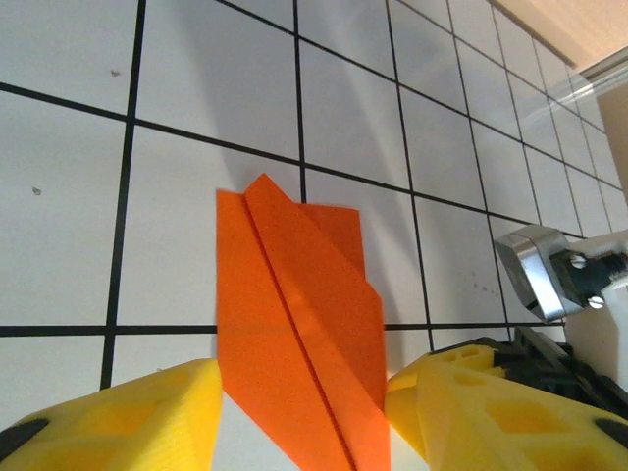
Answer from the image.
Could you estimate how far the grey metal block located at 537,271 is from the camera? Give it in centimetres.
17.3cm

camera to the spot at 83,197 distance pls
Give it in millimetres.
168mm

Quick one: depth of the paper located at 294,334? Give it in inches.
8.2in

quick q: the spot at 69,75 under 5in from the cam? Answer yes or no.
no

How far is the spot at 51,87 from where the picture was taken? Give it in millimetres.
172mm

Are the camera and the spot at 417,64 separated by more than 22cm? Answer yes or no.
yes

